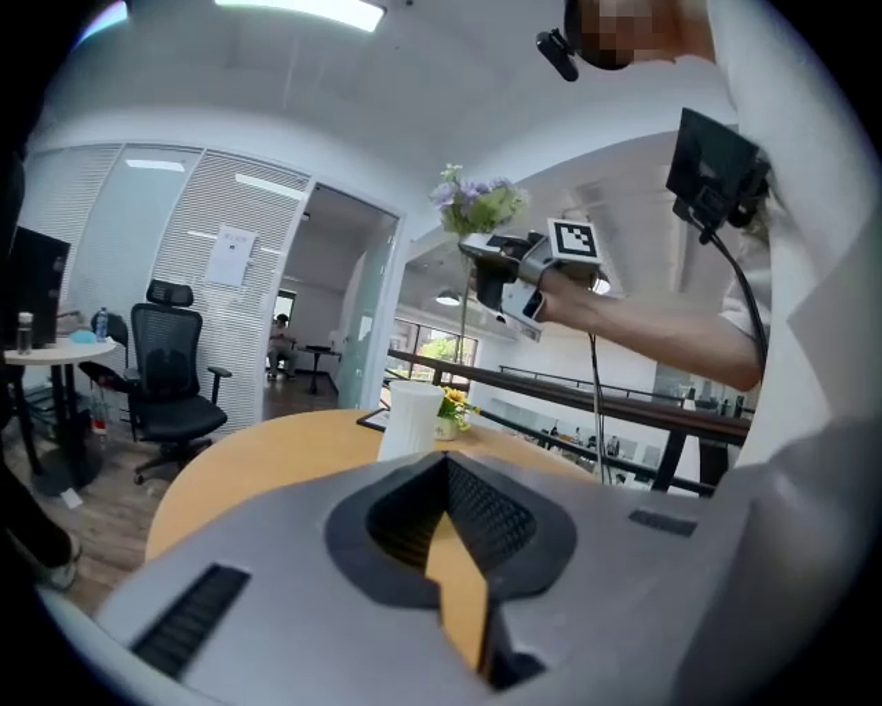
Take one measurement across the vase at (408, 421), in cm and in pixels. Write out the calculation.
Physical size ≈ 6.3 cm
Edges: (389, 419), (435, 426)
Size in the image = √((435 − 389)² + (426 − 419)²) = 47 px
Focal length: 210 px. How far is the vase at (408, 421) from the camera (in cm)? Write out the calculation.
Distance from the camera = focal length × physical size ÷ size in the image = 210 × 6.3 ÷ 47 = 28.1 cm
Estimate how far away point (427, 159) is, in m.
1.790
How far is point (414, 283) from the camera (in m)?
4.642
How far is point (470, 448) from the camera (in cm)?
60.6
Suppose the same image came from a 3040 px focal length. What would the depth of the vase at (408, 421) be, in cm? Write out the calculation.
Distance from the camera = focal length × physical size ÷ size in the image = 3040 × 6.3 ÷ 47 = 407.5 cm
